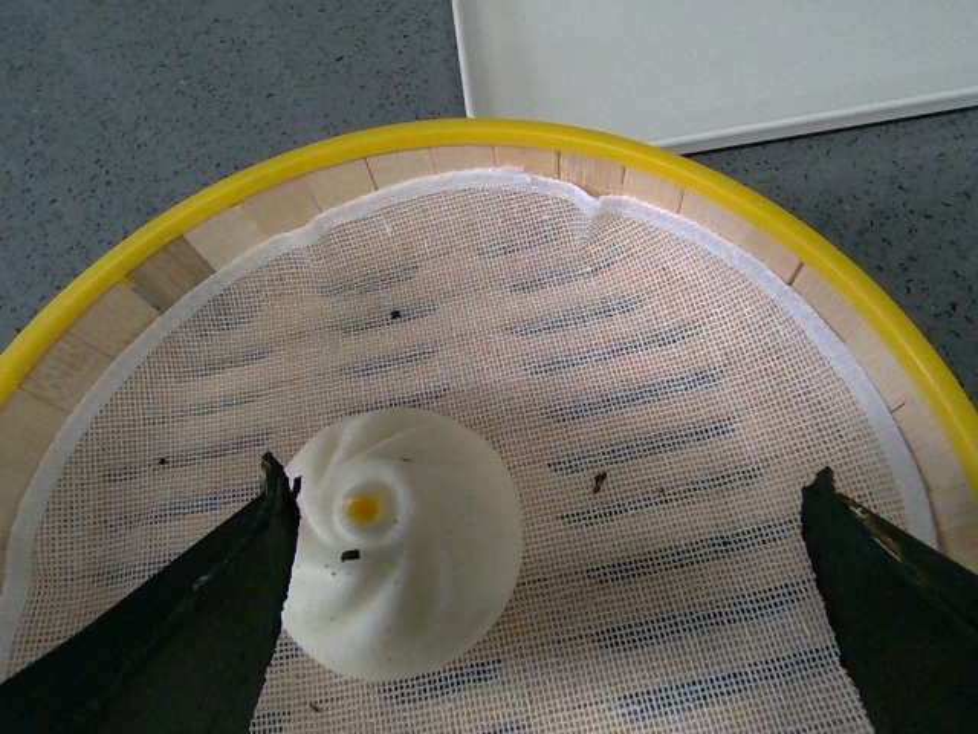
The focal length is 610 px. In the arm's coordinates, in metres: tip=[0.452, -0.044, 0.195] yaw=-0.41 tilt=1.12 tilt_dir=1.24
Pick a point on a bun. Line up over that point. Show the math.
Bun: at (401, 542)
Where the gripper would land: (551, 578)
Offset right in the image ≈ -0.027 m
Offset up in the image ≈ -0.002 m
Image right, in the arm's axes = (cos(yaw), sin(yaw)) = (cos(-0.41), sin(-0.41)) = (0.917, -0.399)
Image up, in the arm's axes = (-sin(yaw), cos(yaw)) = (0.399, 0.917)
Move = offset right × image right + offset up × image up = -0.027 × (0.917, -0.399) + (-0.002) × (0.399, 0.917) = (-0.026, 0.009) m
Goal = tip + move = (0.452, -0.044) + (-0.026, 0.009) = (0.426, -0.035) m
Distance to move = √((-0.026)² + 0.009²) = 0.028 m
Lined up to begin with (within 0.02 m)? 0.028 ≥ 0.02, so no
